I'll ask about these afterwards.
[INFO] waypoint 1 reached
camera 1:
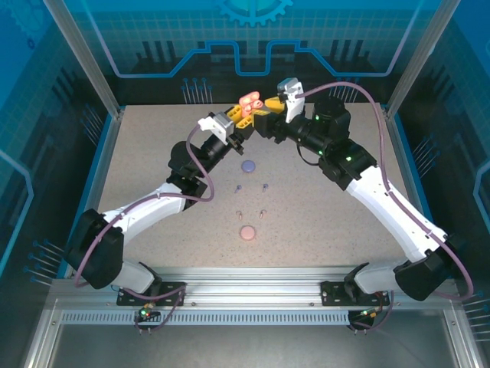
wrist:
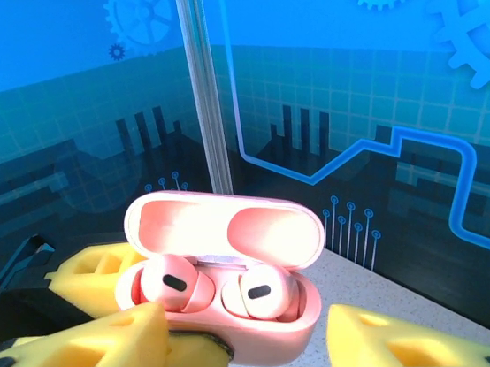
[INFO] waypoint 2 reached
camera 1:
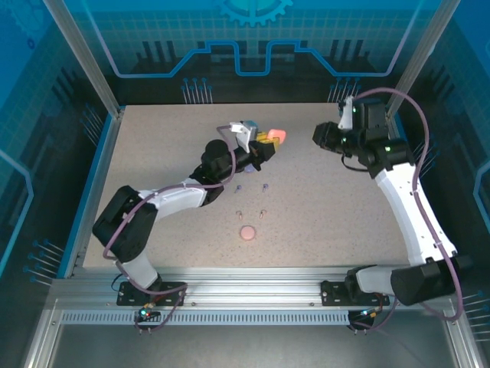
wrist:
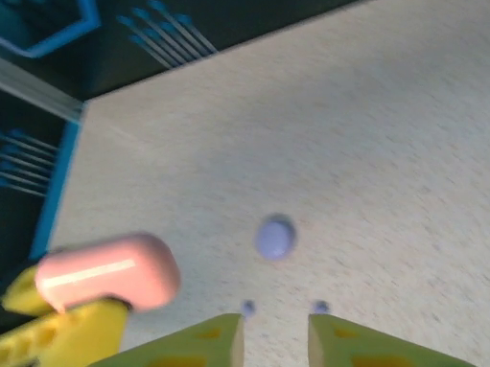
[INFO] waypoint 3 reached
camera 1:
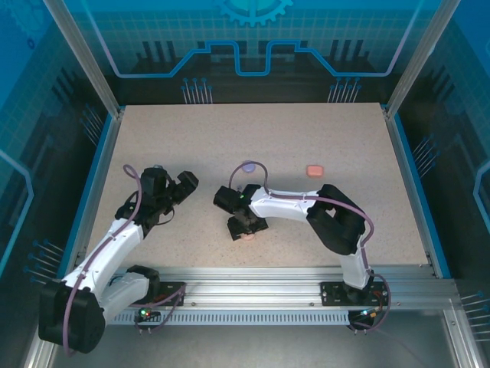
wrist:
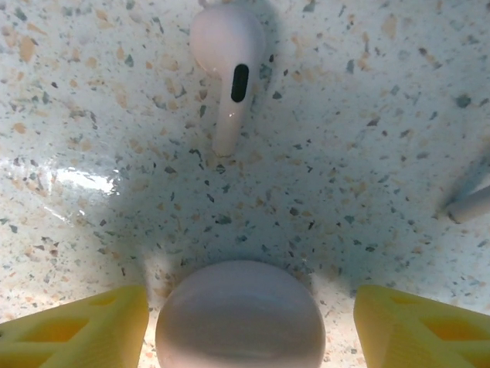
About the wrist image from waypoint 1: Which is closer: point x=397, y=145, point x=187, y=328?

Point x=187, y=328

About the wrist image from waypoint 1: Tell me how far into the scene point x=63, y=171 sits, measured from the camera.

0.664 meters

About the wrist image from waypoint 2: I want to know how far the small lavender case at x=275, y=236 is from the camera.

0.447 meters

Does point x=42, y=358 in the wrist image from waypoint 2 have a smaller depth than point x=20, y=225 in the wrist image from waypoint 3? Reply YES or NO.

NO

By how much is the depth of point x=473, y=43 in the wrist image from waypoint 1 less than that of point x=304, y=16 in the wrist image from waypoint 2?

0.149 meters

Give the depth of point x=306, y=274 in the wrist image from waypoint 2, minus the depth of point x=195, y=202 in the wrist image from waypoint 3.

0.344 meters

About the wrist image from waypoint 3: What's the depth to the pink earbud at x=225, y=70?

0.065 meters

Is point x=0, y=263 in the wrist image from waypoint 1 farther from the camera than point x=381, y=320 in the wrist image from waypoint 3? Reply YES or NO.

YES

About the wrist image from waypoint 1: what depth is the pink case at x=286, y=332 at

0.095 meters

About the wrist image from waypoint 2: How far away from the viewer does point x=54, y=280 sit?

0.168 meters

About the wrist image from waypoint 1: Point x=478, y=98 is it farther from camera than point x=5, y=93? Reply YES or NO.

NO

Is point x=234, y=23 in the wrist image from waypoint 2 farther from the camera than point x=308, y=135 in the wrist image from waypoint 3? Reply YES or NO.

YES

